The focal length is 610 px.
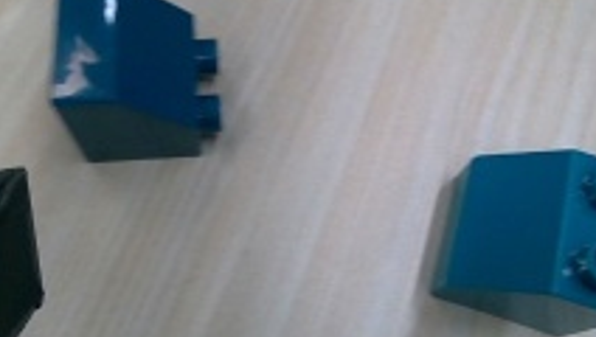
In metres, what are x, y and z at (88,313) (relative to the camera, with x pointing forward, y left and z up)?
(0.138, 0.048, -0.033)

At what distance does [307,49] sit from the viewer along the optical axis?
167 millimetres

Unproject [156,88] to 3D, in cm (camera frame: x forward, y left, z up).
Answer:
(13.3, 3.1, 1.8)

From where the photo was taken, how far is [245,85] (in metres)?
0.162

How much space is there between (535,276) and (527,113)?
0.057m

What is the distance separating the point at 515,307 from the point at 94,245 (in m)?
0.096

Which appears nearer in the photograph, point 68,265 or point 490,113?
point 68,265

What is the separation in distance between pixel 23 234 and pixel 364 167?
0.090m

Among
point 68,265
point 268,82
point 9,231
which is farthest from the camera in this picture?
point 268,82

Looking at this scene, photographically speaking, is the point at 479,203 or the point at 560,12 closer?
the point at 479,203

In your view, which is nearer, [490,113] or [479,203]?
[479,203]

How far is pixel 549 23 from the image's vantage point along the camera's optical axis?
17.5cm

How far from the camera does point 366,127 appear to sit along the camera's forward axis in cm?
16.0

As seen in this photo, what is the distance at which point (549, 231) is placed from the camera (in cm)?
12.4

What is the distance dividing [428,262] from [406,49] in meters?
0.060

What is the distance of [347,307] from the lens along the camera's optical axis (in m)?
0.142

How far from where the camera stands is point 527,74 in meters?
0.168

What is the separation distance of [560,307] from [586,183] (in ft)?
0.083

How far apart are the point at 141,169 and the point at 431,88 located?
0.079 metres

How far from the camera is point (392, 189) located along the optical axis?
0.154 metres

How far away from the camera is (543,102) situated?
0.165 meters

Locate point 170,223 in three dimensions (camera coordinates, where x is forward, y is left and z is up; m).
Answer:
(0.147, 0.031, -0.013)

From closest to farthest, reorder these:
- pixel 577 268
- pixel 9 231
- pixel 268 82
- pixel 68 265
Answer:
1. pixel 9 231
2. pixel 577 268
3. pixel 68 265
4. pixel 268 82
